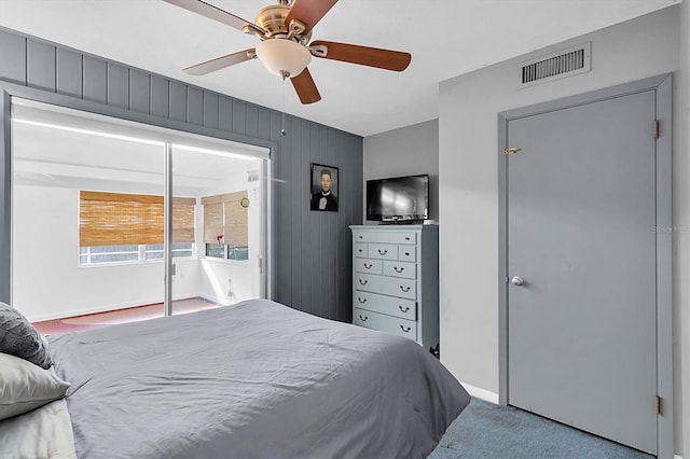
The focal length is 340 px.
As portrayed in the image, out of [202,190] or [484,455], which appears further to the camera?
[202,190]

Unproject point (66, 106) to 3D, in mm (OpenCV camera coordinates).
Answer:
(-1884, -835, 2312)

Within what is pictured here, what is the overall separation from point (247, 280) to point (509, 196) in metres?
2.58

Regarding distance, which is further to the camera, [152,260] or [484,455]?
[152,260]

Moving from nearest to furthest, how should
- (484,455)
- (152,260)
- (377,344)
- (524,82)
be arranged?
(377,344) → (484,455) → (524,82) → (152,260)

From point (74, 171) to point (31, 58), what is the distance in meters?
0.79

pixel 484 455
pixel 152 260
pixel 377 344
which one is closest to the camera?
pixel 377 344

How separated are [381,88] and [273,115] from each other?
118 cm

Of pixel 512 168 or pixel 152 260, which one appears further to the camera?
pixel 152 260

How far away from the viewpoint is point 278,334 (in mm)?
1784

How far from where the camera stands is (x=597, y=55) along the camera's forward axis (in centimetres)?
214

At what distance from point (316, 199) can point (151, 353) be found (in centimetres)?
262

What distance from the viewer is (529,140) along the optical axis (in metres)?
2.43

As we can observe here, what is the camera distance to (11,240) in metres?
2.16

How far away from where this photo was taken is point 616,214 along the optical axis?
209 cm

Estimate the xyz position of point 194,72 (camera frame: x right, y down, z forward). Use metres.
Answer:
(-0.83, -0.87, 1.89)

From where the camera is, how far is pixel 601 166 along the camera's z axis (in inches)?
84.3

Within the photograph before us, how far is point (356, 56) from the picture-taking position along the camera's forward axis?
168cm

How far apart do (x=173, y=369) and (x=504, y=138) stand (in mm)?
2531

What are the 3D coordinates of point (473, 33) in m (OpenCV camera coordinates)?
(0.82, -1.24, 2.17)

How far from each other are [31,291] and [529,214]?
142 inches

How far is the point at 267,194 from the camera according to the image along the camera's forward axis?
3523mm

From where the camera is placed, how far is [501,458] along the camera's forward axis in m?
1.99
